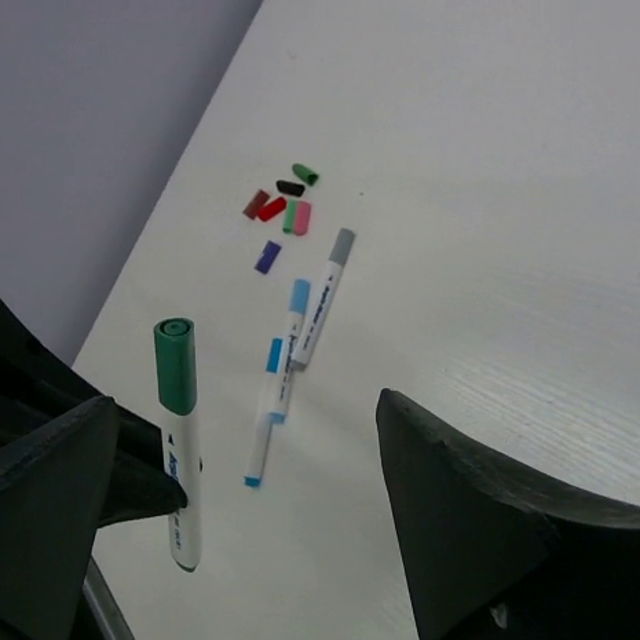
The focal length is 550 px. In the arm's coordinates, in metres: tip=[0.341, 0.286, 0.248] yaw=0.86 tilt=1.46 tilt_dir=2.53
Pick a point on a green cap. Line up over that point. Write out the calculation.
Green cap: at (172, 333)
Going straight down, the gripper lands at: (524, 526)
Offset right in the picture: about -0.015 m
Offset up in the picture: about 0.022 m
Picture right, in the arm's axes = (cos(yaw), sin(yaw)) = (cos(0.86), sin(0.86)) = (0.652, 0.758)
Picture up, in the arm's axes = (-sin(yaw), cos(yaw)) = (-0.758, 0.652)
Move = offset right * picture right + offset up * picture up = -0.015 * (0.652, 0.758) + 0.022 * (-0.758, 0.652) = (-0.026, 0.003) m
New position = tip + move = (0.341, 0.286) + (-0.026, 0.003) = (0.315, 0.289) m
Distance to move = sqrt((-0.026)^2 + 0.003^2) = 0.026 m
Already lined up (within 0.02 m)? 0.026 >= 0.02, so no
